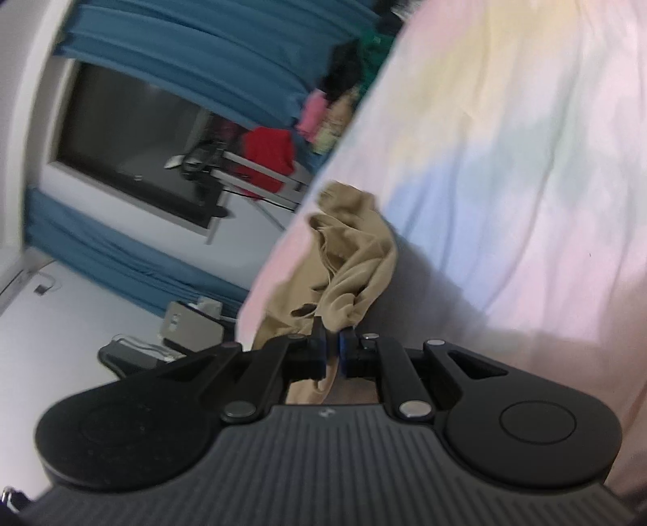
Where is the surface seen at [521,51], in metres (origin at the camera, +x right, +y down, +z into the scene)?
(0.230, -0.239, 0.242)

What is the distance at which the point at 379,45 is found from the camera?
991 mm

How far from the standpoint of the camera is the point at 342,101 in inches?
47.85

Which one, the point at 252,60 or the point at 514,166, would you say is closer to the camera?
the point at 514,166

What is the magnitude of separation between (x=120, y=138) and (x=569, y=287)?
227.6 cm

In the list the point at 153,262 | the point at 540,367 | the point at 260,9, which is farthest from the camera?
the point at 153,262

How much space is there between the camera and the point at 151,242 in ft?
6.12

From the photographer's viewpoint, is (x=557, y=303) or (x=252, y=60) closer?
(x=557, y=303)

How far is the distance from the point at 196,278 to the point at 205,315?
1.410 ft

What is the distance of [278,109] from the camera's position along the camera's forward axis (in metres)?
1.50

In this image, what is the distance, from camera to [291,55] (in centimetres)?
140.2

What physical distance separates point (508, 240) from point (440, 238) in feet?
0.28

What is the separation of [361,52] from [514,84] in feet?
3.66

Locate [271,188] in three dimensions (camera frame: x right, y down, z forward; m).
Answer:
(-0.286, -0.318, 1.476)

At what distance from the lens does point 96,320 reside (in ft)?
5.14

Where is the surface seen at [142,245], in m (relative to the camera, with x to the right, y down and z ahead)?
(-1.305, -0.042, 1.824)

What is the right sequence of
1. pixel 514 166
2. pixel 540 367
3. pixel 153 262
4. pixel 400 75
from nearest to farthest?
pixel 540 367
pixel 514 166
pixel 400 75
pixel 153 262

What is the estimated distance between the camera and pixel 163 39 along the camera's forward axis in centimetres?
118.1

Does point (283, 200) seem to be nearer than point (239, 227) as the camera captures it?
Yes

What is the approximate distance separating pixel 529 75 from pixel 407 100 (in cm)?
25.4

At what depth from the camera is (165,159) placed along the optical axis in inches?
68.33

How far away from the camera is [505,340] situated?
186 millimetres

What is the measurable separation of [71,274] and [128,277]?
0.55 m
